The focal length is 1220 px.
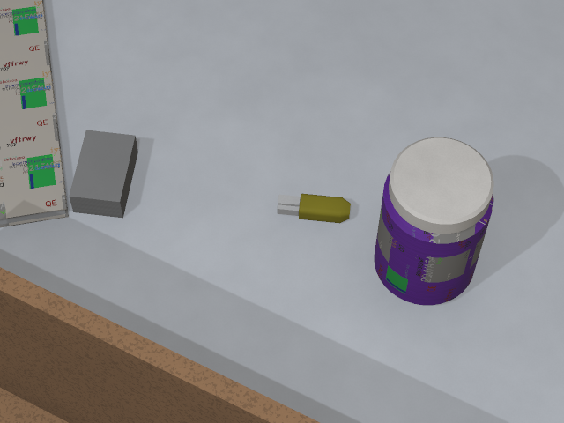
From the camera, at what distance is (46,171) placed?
841mm

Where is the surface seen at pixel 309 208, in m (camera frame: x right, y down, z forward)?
(0.019, -0.002, 0.823)

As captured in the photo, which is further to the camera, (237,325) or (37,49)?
(37,49)

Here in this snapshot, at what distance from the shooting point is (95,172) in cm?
82.9

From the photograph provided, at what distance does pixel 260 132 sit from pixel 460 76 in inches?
6.13

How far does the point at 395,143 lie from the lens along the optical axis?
0.87 meters

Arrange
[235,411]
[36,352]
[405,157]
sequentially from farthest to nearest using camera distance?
[405,157] → [36,352] → [235,411]

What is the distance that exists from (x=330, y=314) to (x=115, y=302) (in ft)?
0.46

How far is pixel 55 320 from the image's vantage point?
24.02 inches

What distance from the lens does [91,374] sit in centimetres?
65.3

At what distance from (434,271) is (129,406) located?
21.1 cm

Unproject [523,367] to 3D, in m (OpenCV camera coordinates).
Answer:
(0.154, 0.100, 0.778)

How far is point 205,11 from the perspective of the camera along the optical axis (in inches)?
36.59

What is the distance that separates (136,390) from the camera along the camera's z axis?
2.095 ft

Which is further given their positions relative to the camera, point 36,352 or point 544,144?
point 544,144

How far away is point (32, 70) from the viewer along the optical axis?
886mm

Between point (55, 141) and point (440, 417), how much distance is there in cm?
32.6
